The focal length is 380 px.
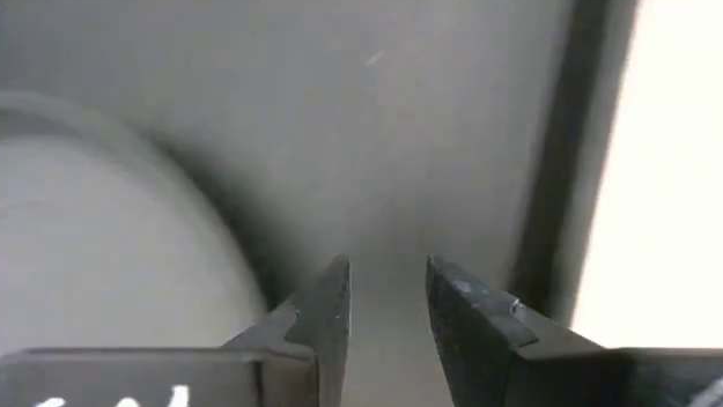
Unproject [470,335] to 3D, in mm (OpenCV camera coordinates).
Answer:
(22, 27, 75)

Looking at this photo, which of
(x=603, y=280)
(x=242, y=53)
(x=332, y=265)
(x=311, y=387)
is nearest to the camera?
(x=311, y=387)

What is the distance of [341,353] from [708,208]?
6.11 inches

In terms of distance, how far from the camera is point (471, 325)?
7.5 cm

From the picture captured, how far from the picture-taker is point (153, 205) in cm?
16.5

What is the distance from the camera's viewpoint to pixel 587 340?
6.3 centimetres

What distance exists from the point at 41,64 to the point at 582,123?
0.247m

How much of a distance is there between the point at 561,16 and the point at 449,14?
1.75 inches

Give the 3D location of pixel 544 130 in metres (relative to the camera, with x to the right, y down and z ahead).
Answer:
(0.073, -0.029, 0.151)

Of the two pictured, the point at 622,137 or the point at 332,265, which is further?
the point at 622,137

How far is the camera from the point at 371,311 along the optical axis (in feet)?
0.512

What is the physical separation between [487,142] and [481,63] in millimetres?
34

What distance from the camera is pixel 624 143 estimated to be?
0.149 metres

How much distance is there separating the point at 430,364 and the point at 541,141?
0.101 metres

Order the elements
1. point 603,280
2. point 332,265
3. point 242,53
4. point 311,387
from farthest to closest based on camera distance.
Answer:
1. point 242,53
2. point 603,280
3. point 332,265
4. point 311,387

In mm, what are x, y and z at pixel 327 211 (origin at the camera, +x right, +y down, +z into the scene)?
(-14, 3, 159)

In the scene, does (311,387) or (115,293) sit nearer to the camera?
(311,387)

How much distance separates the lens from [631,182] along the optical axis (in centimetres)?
14.8

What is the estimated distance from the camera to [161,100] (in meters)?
0.170

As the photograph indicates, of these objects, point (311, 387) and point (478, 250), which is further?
point (478, 250)

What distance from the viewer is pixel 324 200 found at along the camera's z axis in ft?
0.524

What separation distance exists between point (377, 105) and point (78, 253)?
153 mm

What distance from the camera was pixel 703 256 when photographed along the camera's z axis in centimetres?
14.5
